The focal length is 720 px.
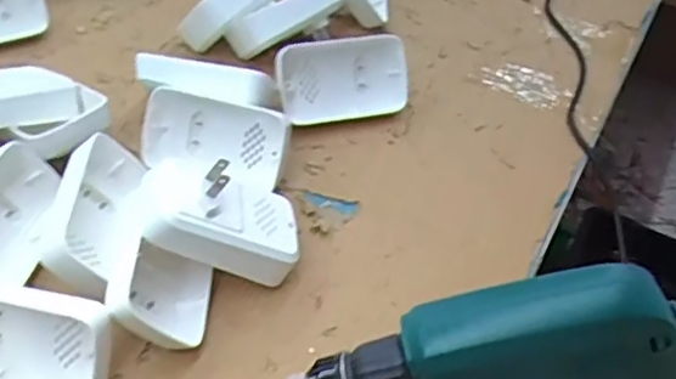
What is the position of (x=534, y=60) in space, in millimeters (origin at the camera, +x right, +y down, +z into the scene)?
(160, -106, 585)

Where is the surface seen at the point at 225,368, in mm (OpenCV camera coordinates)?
(-63, 100, 399)

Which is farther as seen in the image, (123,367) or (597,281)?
(123,367)

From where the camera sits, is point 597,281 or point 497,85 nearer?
point 597,281

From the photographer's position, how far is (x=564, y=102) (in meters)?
0.563

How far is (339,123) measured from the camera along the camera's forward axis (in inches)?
20.50

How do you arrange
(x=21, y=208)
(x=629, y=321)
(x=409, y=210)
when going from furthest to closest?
(x=409, y=210) → (x=21, y=208) → (x=629, y=321)

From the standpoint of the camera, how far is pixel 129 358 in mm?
397

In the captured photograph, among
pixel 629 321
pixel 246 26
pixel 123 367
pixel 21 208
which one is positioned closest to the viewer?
pixel 629 321

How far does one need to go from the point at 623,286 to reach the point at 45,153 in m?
0.355

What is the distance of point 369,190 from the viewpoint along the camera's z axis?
49.0cm

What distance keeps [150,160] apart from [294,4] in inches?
6.83

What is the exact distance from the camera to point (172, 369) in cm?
39.5

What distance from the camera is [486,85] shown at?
56.4cm

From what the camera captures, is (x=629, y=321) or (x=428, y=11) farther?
(x=428, y=11)

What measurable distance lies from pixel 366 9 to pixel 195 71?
17.0 centimetres

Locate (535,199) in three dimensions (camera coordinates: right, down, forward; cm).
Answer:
(13.8, 0.7, 50.0)

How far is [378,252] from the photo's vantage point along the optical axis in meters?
0.458

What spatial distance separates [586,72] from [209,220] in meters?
0.358

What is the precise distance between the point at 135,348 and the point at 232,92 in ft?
0.578

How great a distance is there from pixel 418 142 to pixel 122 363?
254 millimetres

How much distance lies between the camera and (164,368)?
0.395 m

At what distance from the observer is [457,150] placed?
0.517m
